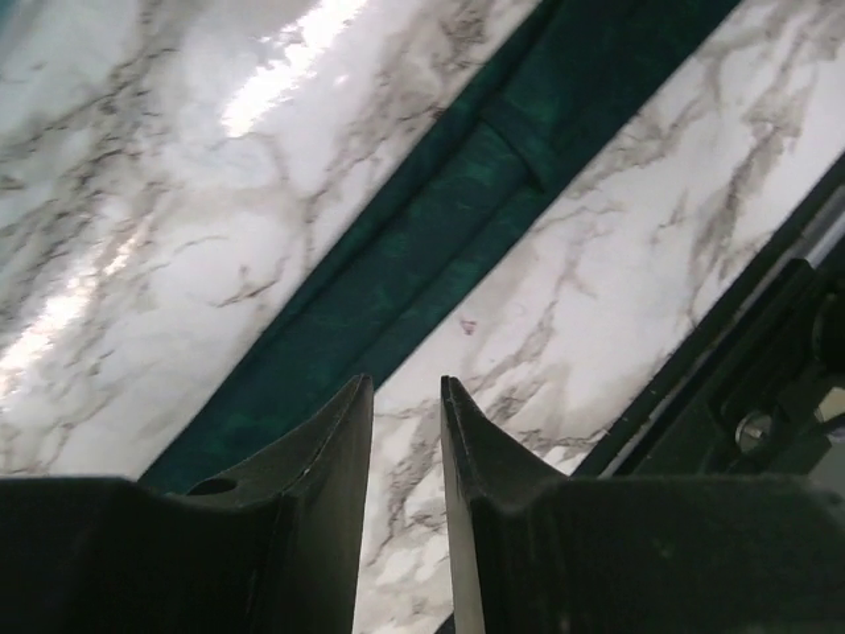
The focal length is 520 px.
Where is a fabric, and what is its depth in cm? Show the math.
Position in the image: (582, 65)
Edges: (383, 188), (481, 279)
Span in the image = sqrt((481 - 383)^2 + (279 - 188)^2) = 134 px
Actual span: about 5.9 cm
Depth = focal length * actual span / span in the image = 520 * 5.9 / 134 = 22.9 cm
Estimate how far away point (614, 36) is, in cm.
23.2
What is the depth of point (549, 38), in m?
0.222
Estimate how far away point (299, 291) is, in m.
0.214
